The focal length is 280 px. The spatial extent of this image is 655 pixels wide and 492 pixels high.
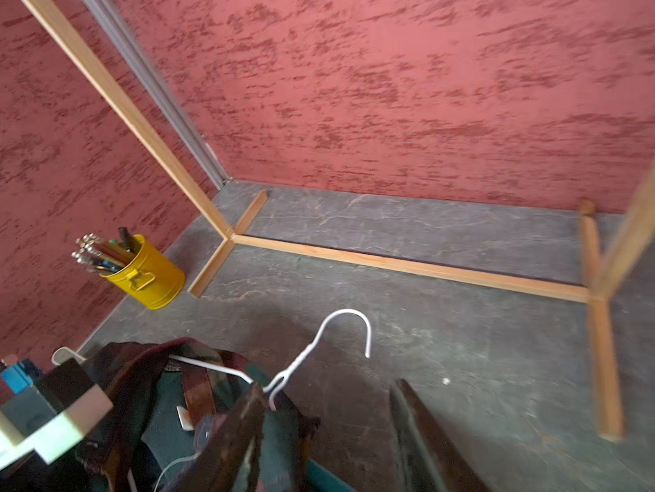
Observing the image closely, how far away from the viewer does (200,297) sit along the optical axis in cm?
54.5

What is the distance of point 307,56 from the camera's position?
1.392 ft

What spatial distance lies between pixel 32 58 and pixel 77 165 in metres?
0.180

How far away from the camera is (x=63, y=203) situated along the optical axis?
56.1 centimetres

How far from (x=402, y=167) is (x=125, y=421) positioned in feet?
1.596

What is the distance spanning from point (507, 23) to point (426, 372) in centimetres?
37.2

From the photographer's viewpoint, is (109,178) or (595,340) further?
(109,178)

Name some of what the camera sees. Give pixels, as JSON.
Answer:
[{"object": "hanger", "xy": [313, 342]}]

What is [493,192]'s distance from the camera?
0.448m

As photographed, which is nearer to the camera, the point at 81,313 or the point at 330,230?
the point at 330,230

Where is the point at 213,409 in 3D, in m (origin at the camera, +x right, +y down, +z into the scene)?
(-0.103, 0.136, 0.249)

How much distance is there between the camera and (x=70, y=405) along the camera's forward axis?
17.4 centimetres

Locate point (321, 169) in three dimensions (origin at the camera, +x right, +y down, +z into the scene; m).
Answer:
(-0.014, -0.158, 0.606)

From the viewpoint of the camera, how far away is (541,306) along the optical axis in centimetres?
34.3

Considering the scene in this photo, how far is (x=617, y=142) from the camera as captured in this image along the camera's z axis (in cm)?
32.2

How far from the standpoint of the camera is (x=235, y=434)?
0.070 meters

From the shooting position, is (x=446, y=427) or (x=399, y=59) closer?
(x=446, y=427)

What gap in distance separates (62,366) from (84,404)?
28 mm
